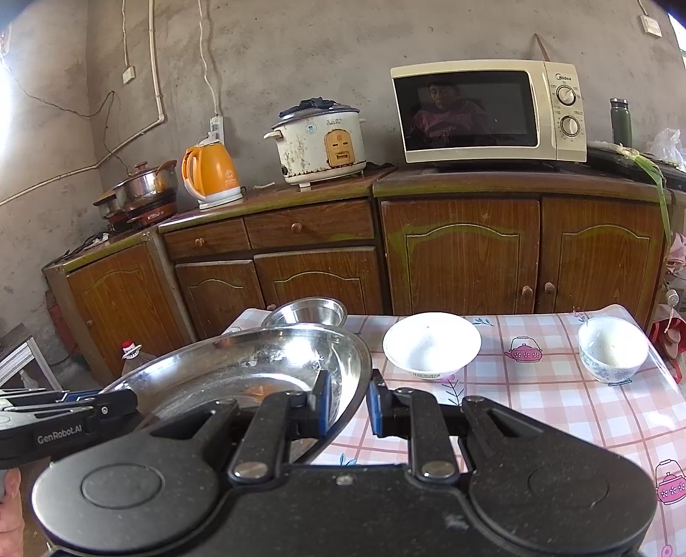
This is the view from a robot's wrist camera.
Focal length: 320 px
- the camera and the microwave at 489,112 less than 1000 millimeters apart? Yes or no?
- Yes
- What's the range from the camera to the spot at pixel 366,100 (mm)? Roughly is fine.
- 1058 millimeters
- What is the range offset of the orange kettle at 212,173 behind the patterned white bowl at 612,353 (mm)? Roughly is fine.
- 602 millimeters
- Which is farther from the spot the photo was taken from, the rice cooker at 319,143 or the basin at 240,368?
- The rice cooker
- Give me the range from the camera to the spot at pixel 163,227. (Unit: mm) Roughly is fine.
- 1006 millimeters
